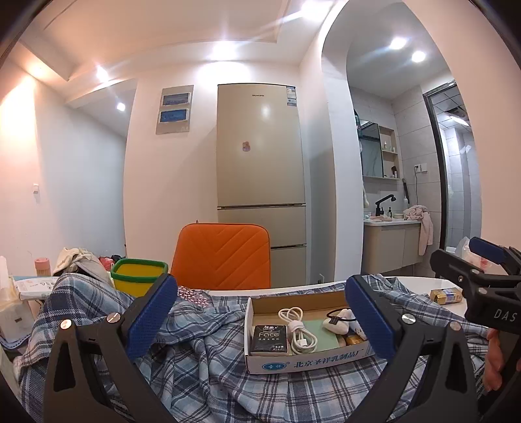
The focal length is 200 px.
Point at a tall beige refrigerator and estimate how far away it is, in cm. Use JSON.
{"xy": [259, 146], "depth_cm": 112.4}
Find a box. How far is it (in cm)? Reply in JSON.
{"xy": [261, 310], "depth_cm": 38.5}
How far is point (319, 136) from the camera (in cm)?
144.5
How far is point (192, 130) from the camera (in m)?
1.545
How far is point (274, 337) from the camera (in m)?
0.241
